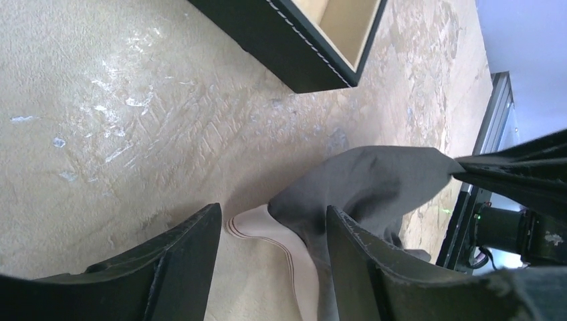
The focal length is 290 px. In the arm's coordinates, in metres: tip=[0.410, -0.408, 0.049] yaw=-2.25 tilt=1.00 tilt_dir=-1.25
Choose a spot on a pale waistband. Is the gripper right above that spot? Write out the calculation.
Pale waistband: at (251, 226)
Going straight down, the gripper lands at: (266, 207)
Gap right in the picture ≈ 0.001 m
Gap up in the picture ≈ -0.014 m
Picture right, in the arm's axes = (cos(yaw), sin(yaw)) = (cos(-2.25), sin(-2.25)) = (-0.628, -0.778)
Picture up, in the arm's axes = (-sin(yaw), cos(yaw)) = (0.778, -0.628)
Move = gap right × picture right + gap up × picture up = 0.001 × (-0.628, -0.778) + (-0.014) × (0.778, -0.628) = (-0.012, 0.008) m
New position = tip + move = (0.410, -0.408) + (-0.012, 0.008) = (0.398, -0.400) m
Length of the move = √((-0.012)² + 0.008²) = 0.014 m
Lined up (within 0.02 m)? 0.014 < 0.02, so yes
